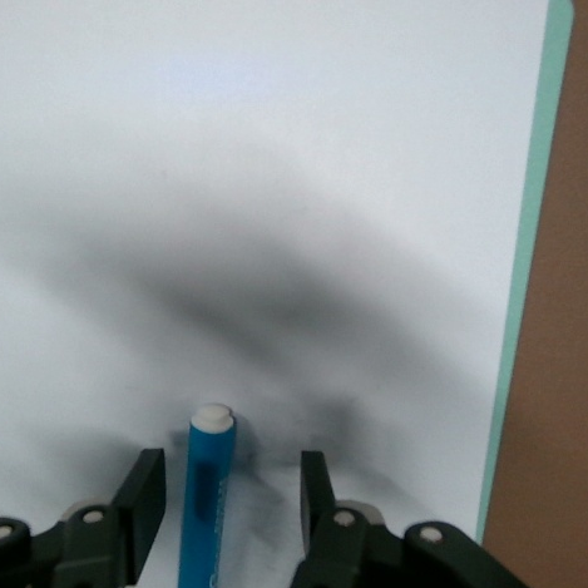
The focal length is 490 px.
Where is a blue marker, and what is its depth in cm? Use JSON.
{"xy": [212, 429], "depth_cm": 16.6}
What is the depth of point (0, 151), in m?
0.17
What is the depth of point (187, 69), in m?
0.16
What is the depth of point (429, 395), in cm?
17.8
